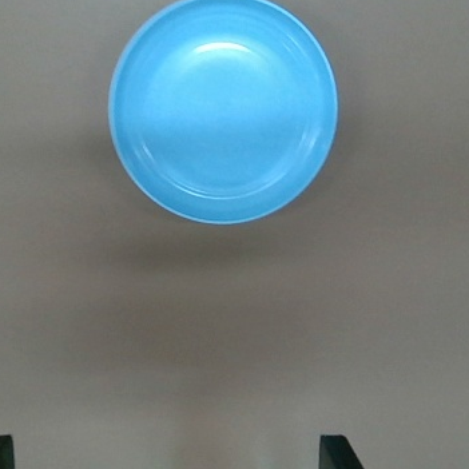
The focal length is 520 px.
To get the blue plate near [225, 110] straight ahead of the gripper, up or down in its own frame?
Shift up.
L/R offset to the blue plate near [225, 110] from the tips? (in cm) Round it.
Approximately 3 cm to the right.
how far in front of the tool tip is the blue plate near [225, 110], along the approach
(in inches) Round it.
12 in more.
